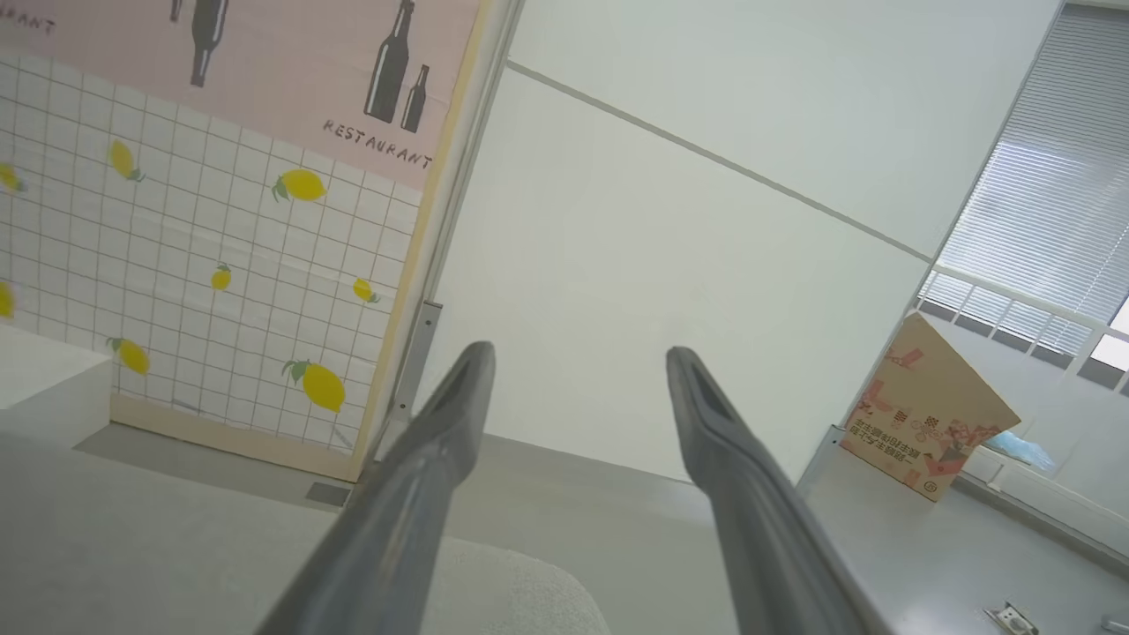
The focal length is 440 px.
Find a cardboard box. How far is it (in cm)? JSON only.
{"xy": [926, 414], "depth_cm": 192.1}
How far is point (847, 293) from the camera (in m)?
1.10
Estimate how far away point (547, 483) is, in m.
1.18
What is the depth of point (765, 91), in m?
0.93
